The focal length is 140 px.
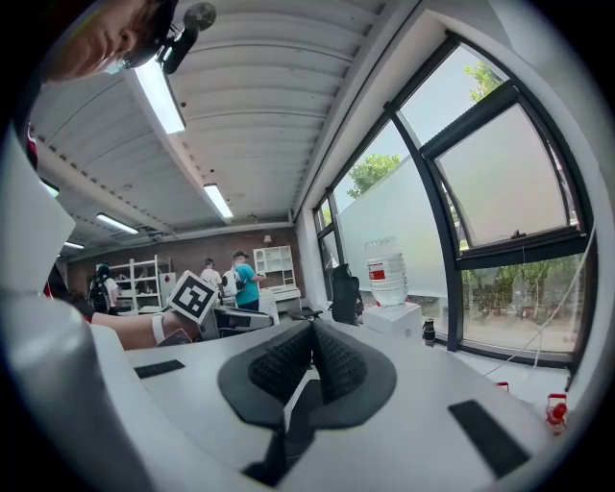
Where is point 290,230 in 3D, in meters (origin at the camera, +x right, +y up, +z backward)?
(-0.629, 0.542, -5.101)

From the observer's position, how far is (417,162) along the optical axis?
102.0cm

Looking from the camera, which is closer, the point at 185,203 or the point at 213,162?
the point at 213,162

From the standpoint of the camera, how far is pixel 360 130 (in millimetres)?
1582

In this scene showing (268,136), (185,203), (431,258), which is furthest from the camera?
(185,203)

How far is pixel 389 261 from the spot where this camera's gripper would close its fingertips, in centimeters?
91.4

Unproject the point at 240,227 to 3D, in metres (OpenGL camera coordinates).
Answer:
(-2.213, 0.594, -4.480)

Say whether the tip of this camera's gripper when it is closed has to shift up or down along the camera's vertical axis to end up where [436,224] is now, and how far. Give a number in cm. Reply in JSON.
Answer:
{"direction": "up", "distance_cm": 22.8}

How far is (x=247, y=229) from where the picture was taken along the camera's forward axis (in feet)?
15.123

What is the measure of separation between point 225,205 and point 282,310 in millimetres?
3371

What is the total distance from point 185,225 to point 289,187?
3818 mm

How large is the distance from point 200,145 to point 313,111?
174.2 centimetres

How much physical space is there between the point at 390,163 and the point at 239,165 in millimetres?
2464

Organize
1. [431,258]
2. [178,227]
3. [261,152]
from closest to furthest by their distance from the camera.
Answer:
[431,258] → [261,152] → [178,227]

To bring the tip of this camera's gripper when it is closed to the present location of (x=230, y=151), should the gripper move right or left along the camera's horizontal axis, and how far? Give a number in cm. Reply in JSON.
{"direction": "left", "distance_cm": 126.5}

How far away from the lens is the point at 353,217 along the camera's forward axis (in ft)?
7.829

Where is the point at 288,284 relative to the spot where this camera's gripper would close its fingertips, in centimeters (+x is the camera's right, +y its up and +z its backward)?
(-65.2, -127.3, -464.1)

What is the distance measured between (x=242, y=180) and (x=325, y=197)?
1920 mm

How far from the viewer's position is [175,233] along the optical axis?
4.000m

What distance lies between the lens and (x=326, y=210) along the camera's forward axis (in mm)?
3547

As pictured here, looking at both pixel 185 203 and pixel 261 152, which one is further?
pixel 185 203

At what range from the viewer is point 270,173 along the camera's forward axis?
2.771 metres

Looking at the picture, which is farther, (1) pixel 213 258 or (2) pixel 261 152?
(1) pixel 213 258

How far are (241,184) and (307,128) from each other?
186.6 centimetres

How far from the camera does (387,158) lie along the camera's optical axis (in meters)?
1.493

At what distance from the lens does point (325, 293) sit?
3804 mm

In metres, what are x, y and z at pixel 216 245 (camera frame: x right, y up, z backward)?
(-3.073, -0.003, -4.402)
